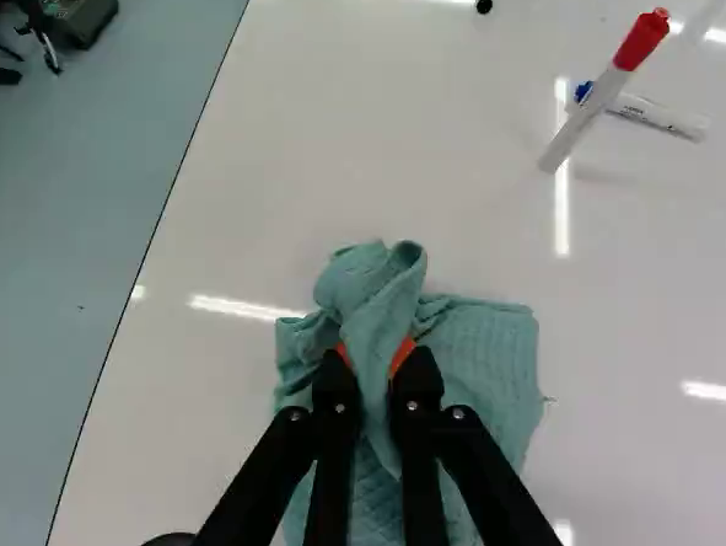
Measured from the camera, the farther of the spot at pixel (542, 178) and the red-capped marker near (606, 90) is the spot at pixel (542, 178).
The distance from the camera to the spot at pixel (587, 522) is 16.6 cm.
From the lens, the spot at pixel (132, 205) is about 116.7 cm away.
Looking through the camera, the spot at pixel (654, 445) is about 17.9 cm away.
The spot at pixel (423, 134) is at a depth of 27.5 cm.
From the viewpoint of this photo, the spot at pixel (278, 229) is 24.8 cm away.
